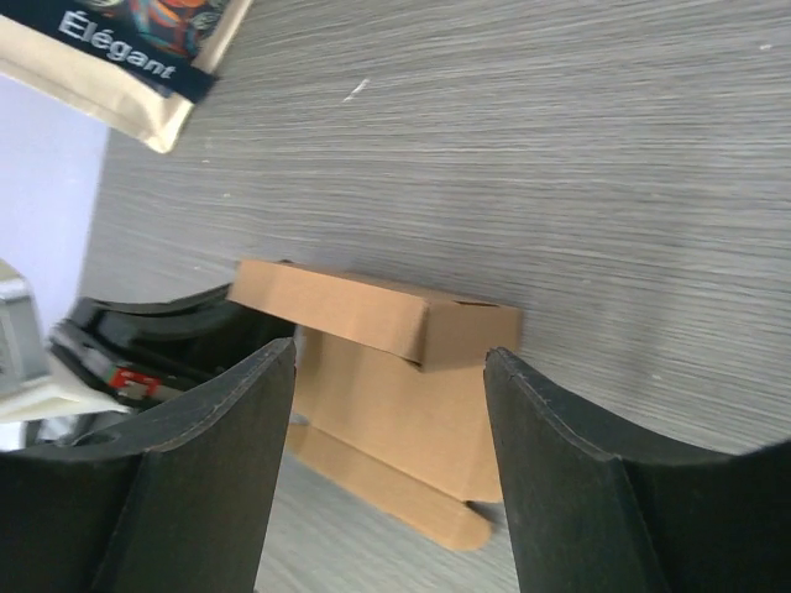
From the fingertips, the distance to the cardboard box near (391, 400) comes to 15 centimetres.
